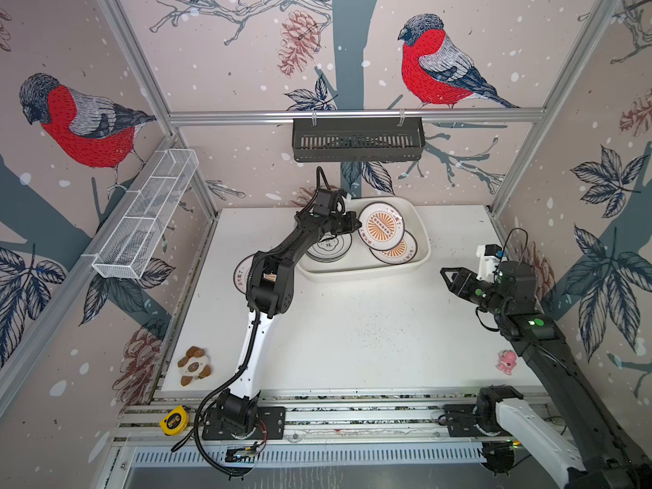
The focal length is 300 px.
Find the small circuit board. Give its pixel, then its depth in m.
(242, 455), 0.728 m
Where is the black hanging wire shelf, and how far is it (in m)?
(338, 139), 1.080 m
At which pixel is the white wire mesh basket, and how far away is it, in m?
(126, 252), 0.716 m
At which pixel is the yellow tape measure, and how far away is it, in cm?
(175, 422), 73.7 cm
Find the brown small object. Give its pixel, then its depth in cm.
(195, 365), 81.6 cm
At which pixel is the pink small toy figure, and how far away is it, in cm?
(507, 358), 83.3 cm
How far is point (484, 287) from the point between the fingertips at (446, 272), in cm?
13.0
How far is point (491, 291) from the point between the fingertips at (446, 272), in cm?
14.5
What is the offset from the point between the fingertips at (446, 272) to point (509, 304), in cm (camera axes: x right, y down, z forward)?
4.8, 3.5, -20.8
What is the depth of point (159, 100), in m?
0.888
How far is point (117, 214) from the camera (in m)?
0.727
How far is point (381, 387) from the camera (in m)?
0.813
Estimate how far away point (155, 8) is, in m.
0.744
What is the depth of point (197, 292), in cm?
100.5
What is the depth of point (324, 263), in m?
1.048
